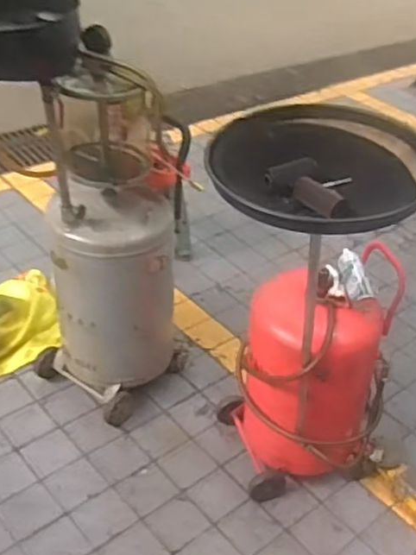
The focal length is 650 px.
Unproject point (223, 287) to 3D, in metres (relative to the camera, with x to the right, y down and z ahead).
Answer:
(0.075, 0.050, 2.841)

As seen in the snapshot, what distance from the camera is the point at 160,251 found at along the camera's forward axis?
6.632 feet

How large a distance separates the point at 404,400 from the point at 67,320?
123.1 cm

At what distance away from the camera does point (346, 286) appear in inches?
67.84

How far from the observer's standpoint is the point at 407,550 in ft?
5.929

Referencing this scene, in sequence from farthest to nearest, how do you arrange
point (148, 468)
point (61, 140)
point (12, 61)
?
point (148, 468)
point (61, 140)
point (12, 61)

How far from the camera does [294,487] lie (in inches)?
77.26

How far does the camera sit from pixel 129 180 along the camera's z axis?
191.1 centimetres

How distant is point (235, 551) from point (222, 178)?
42.97 inches

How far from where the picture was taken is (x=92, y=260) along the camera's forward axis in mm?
1938

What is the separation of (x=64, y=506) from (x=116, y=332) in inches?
21.18

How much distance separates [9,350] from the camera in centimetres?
242.7

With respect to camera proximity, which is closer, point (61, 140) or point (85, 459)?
point (61, 140)

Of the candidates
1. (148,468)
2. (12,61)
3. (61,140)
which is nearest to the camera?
(12,61)

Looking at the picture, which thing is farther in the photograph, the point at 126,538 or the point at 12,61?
the point at 126,538

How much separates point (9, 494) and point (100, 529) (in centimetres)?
32.0

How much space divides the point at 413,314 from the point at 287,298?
117.0cm

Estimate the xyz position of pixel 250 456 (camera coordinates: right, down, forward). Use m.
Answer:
(0.137, 0.574, 2.038)

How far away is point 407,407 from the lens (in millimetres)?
2314

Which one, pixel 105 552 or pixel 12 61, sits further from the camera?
pixel 105 552

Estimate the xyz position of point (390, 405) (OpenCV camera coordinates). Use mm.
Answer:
(678, 475, 2322)

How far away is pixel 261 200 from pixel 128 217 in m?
0.690

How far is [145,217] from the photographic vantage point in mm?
1949
